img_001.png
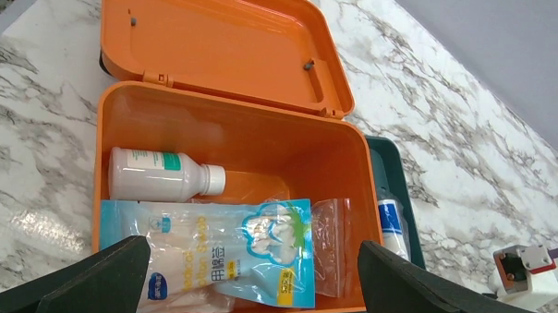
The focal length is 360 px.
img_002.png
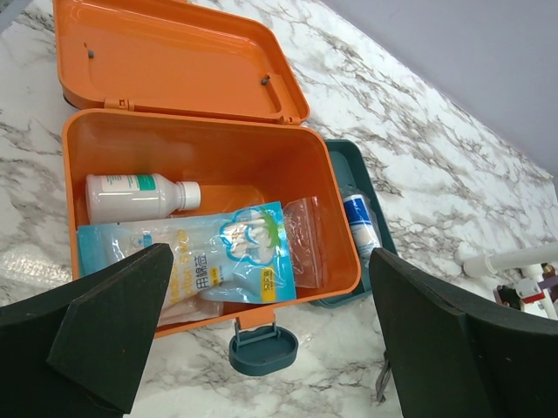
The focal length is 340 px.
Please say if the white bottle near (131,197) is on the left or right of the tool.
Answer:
Left
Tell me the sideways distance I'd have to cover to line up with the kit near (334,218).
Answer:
Right 2.2 inches
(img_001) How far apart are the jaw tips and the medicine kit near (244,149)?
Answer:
About 8.1 inches
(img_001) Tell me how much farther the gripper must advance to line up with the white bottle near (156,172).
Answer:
About 5.3 inches
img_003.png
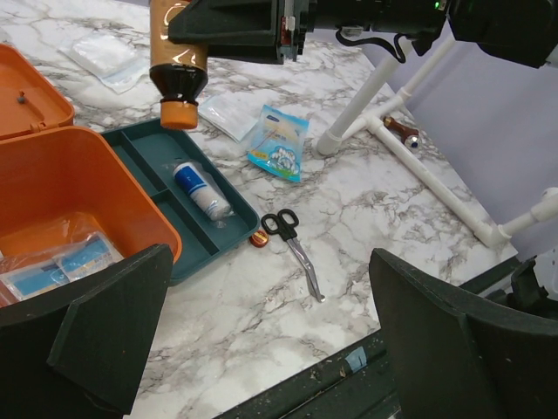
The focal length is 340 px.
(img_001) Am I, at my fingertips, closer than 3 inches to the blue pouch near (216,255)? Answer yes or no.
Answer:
No
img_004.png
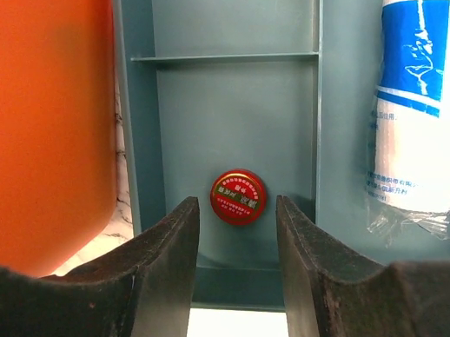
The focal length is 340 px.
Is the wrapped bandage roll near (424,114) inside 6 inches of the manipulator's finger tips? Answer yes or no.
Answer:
Yes
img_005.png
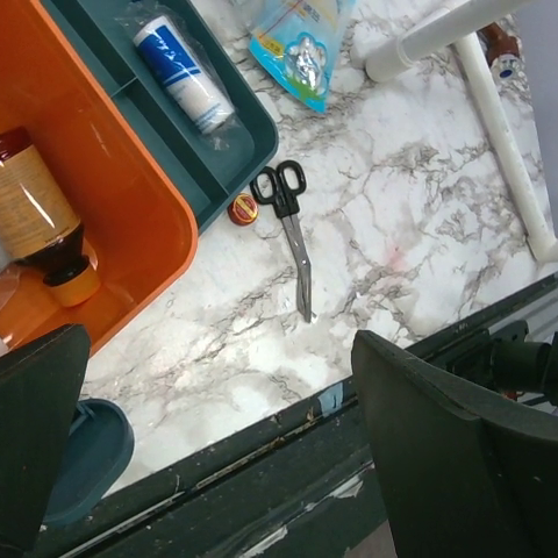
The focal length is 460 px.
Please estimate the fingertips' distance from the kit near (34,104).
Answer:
About 6.3 inches
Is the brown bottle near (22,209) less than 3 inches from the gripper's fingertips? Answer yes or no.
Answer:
No
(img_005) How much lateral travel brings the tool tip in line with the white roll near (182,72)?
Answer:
Left 1.2 inches
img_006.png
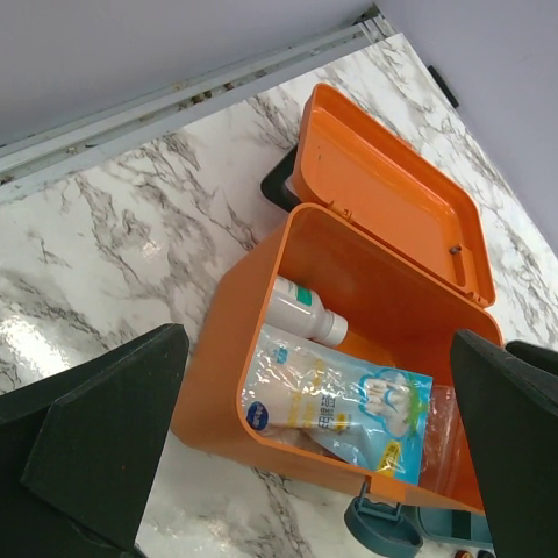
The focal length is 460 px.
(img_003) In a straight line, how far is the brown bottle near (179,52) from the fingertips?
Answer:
About 7.6 inches
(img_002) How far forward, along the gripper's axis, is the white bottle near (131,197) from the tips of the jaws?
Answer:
About 4.8 inches
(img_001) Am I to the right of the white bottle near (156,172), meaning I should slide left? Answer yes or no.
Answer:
Yes
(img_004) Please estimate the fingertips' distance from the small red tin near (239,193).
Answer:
About 0.4 inches
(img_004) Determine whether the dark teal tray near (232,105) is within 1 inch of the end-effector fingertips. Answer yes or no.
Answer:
No
